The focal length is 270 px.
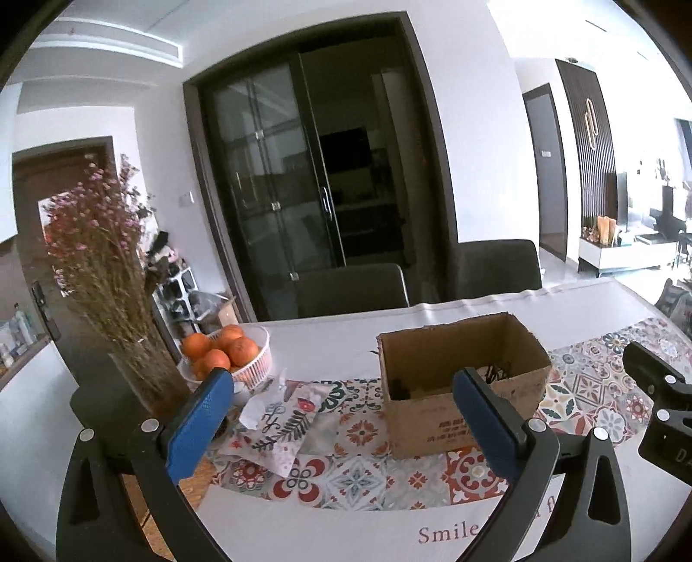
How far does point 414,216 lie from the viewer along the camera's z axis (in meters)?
1.669

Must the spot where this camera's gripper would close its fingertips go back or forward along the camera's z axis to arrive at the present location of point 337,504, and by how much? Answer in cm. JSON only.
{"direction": "forward", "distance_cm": 16.7}

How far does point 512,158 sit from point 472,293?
100.7 cm

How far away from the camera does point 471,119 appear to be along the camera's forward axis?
114.0 cm

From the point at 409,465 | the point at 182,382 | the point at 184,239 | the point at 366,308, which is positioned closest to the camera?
the point at 409,465

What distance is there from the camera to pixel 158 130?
4.416ft

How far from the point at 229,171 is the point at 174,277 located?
0.827 metres

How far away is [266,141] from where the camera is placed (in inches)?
57.55

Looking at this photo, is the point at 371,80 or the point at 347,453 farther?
the point at 371,80

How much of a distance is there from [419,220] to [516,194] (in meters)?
0.683

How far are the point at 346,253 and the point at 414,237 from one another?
1.611 feet

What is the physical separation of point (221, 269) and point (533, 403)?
191.0 cm

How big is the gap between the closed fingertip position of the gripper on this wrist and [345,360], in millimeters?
502

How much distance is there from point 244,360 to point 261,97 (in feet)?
5.443

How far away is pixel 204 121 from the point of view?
1403 mm

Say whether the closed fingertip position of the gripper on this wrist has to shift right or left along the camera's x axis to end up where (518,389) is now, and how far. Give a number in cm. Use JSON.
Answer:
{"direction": "right", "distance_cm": 22.6}

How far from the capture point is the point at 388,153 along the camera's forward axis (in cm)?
151.2

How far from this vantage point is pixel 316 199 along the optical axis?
5.224ft

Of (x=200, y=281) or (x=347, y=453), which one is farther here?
(x=200, y=281)

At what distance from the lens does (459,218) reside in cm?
140.7

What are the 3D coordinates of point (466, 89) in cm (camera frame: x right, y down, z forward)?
(70.8, -116.9, 106.0)

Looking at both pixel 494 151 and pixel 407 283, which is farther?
pixel 407 283

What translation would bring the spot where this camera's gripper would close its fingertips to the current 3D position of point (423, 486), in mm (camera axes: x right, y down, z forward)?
(117, 243, 167)

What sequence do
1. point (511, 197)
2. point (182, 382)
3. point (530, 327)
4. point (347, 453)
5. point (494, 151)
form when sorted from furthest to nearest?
1. point (511, 197)
2. point (494, 151)
3. point (530, 327)
4. point (182, 382)
5. point (347, 453)

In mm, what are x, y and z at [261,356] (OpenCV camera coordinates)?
(-188, 144, 586)

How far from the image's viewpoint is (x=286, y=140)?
144.6 cm

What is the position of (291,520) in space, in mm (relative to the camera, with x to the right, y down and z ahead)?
(-76, 331, 278)
